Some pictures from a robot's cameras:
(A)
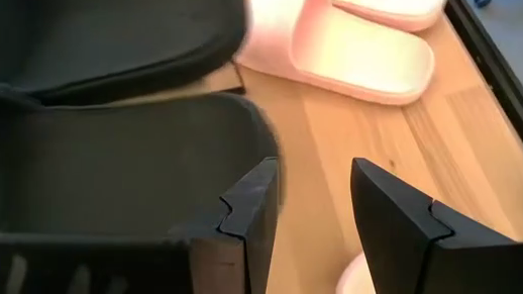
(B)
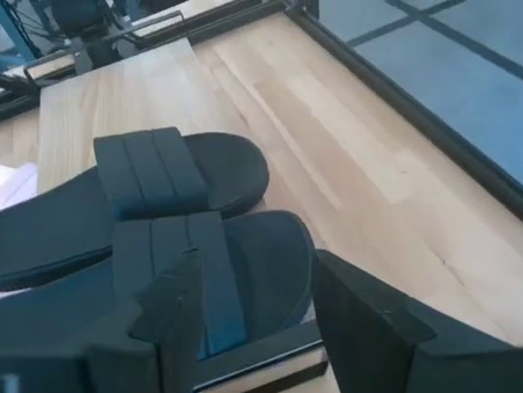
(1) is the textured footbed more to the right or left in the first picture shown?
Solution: Left
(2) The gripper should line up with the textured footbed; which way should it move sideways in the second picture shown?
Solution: Left
